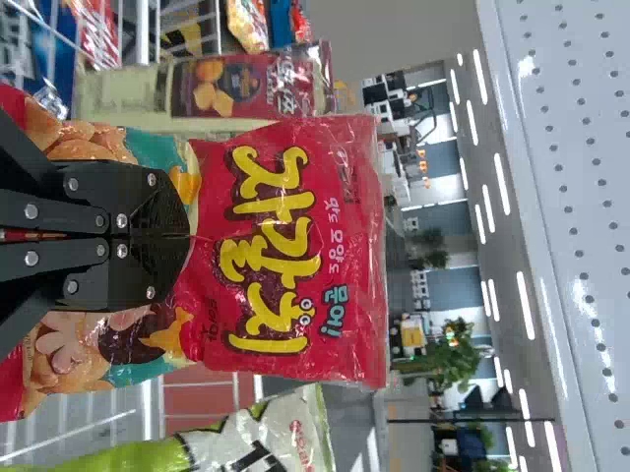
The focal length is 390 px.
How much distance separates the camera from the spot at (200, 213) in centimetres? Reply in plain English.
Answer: 20.2 cm, roughly.
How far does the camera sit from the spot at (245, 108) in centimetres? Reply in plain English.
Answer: Depth: 31.2 cm.
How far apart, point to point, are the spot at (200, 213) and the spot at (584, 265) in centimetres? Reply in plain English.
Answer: Approximately 24.5 cm.
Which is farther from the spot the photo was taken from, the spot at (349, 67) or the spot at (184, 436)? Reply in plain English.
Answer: The spot at (349, 67) sits farther back.
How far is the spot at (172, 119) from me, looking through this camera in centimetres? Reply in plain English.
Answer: Roughly 30.6 cm.
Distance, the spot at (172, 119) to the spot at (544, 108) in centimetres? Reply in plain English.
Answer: Roughly 28.1 cm.
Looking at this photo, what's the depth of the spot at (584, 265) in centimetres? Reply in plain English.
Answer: It's about 25.4 cm away.
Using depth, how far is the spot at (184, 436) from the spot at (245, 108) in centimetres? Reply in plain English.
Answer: It comes to 25.2 cm.
